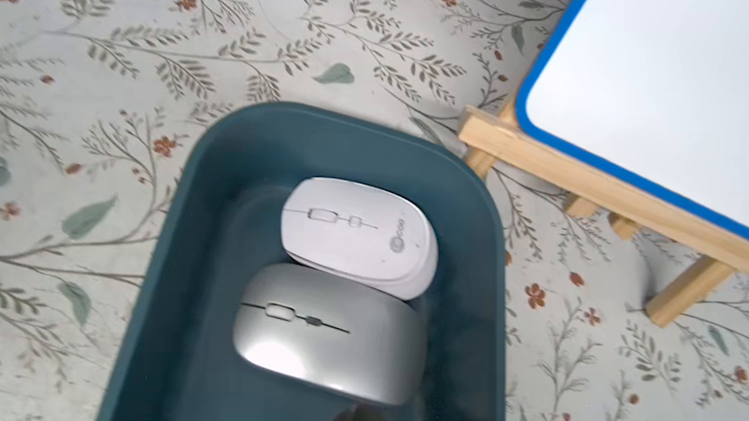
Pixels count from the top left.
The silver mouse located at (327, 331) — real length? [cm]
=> 10.6 cm
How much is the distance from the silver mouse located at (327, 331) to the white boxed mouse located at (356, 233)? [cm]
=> 5.4 cm
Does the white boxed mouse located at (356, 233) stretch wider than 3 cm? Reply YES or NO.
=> YES
